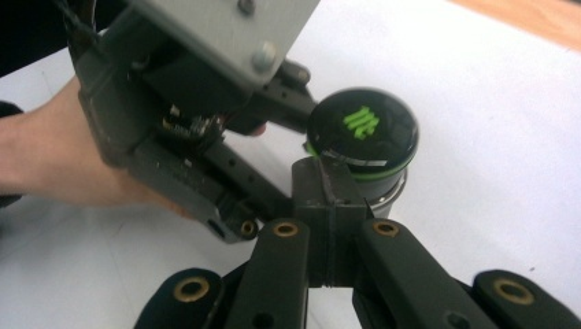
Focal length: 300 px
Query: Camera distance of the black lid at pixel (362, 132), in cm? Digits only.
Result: 10.5
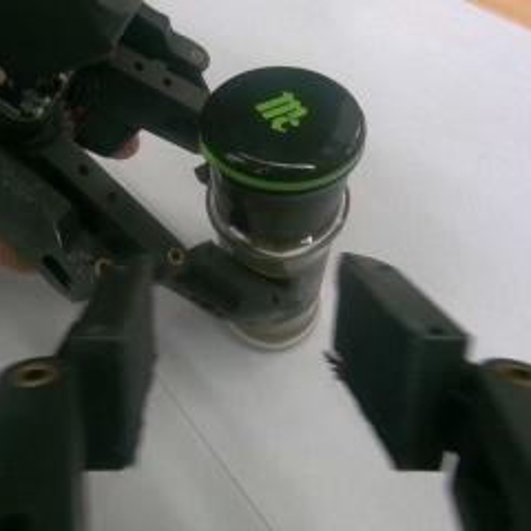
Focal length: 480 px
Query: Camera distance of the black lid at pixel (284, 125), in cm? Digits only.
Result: 11.3
